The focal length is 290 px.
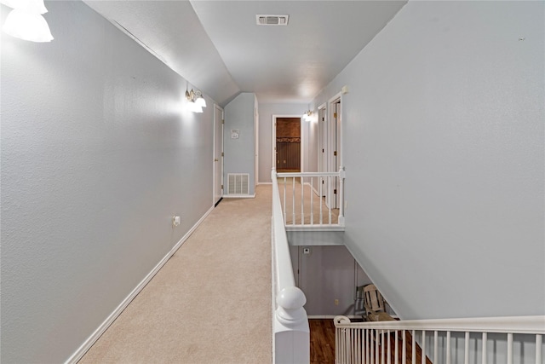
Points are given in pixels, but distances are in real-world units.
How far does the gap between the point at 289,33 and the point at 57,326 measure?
3.05 metres

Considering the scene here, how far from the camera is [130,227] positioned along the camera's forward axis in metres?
2.37

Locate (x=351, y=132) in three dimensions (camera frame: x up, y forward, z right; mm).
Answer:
(677, 3941, 1079)

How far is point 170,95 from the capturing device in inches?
128

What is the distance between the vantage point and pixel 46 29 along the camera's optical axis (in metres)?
1.28

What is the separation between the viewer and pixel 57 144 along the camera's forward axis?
157 cm

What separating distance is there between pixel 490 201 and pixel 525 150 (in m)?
0.33

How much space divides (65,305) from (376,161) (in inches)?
111

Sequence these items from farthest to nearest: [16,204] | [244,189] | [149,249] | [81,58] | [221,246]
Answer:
[244,189]
[221,246]
[149,249]
[81,58]
[16,204]

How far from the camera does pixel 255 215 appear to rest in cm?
515

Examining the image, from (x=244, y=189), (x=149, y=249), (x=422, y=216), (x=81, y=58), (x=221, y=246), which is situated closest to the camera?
(x=81, y=58)

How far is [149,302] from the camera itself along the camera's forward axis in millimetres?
2393

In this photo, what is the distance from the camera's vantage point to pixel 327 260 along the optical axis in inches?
250

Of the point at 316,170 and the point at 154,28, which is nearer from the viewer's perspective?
the point at 154,28

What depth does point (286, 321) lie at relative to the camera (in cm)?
72

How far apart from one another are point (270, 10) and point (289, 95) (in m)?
4.55

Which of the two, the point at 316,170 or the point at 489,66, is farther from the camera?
the point at 316,170

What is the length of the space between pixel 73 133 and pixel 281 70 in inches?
135

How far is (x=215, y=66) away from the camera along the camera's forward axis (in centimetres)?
396

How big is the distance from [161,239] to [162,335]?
1.23 meters

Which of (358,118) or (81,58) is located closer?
(81,58)

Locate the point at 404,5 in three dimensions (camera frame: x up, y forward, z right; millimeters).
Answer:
(1438, 2348, 1074)

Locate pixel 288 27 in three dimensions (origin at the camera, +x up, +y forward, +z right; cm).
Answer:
(152, 284, 16)
